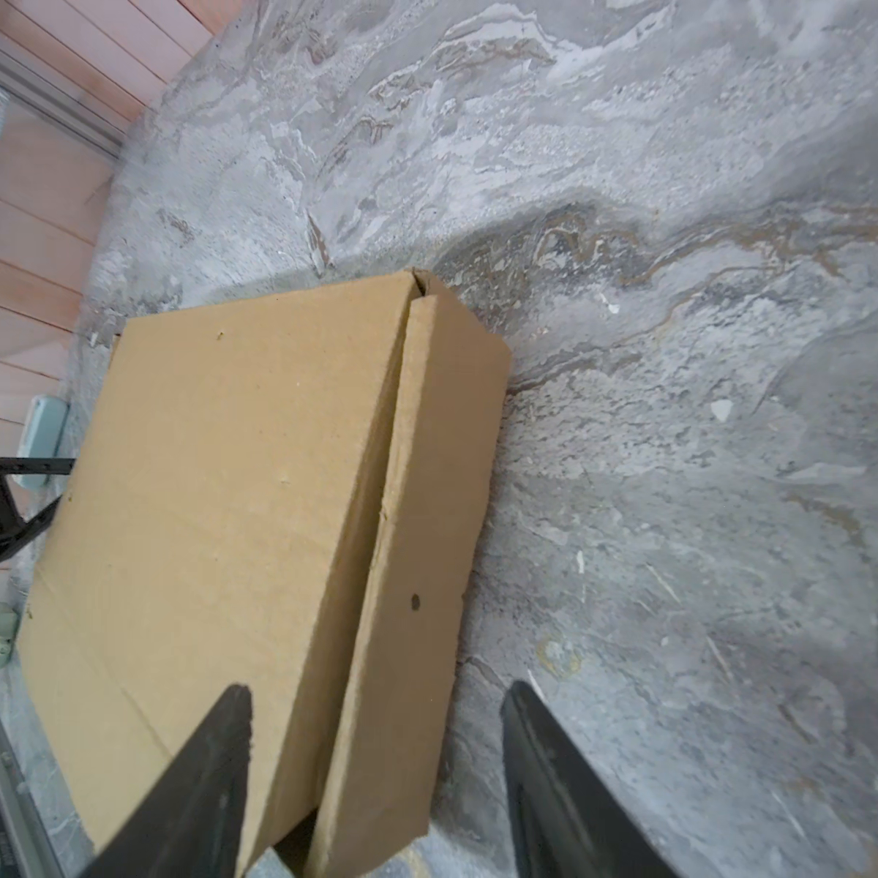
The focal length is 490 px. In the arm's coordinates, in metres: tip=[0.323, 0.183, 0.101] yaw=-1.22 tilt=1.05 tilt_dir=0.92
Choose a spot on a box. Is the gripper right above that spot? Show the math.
Box: pixel (259, 550)
Where the gripper would land: (559, 673)
Error right in the picture ≈ -0.068 m
Error up in the picture ≈ 0.036 m
Picture right, in the arm's axes = (cos(yaw), sin(yaw)) = (cos(-1.22), sin(-1.22)) = (0.344, -0.939)
Picture up, in the arm's axes = (-sin(yaw), cos(yaw)) = (0.939, 0.344)
Move = error right × picture right + error up × picture up = -0.068 × (0.344, -0.939) + 0.036 × (0.939, 0.344) = (0.010, 0.076) m
Target = tip + move = (0.323, 0.183) + (0.010, 0.076) = (0.333, 0.259) m
Length of the move = √(0.010² + 0.076²) = 0.077 m
Lined up (within 0.02 m)? 0.077 ≥ 0.02, so no
